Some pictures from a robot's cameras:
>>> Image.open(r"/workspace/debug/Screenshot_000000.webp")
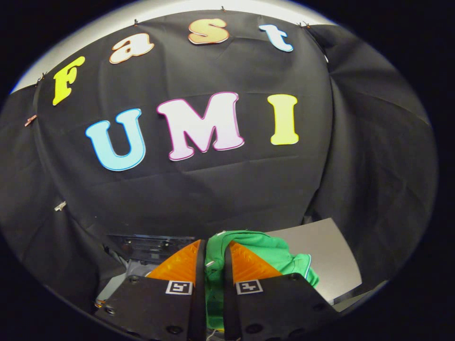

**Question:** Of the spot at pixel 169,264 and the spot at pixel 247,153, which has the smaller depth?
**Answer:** spot at pixel 169,264

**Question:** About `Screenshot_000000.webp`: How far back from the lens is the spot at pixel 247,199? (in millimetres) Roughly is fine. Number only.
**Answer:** 889

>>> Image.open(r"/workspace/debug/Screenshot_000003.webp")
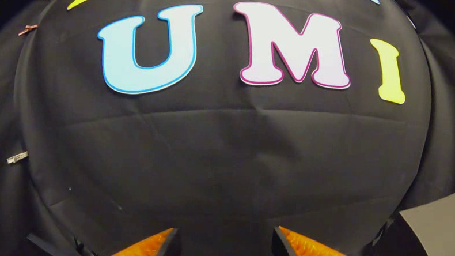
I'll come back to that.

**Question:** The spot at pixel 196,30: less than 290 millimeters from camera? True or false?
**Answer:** False

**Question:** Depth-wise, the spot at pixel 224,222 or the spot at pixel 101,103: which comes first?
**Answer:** spot at pixel 101,103

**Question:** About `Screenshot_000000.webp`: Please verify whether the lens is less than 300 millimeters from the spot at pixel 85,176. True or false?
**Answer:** False

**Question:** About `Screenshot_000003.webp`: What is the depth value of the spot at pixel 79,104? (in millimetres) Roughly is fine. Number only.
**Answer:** 467

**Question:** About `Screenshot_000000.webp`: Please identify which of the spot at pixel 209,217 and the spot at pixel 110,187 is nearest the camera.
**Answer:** spot at pixel 110,187

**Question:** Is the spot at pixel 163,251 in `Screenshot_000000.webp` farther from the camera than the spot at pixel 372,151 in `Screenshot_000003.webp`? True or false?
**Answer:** False

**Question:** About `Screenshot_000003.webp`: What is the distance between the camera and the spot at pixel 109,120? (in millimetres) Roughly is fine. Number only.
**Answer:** 486

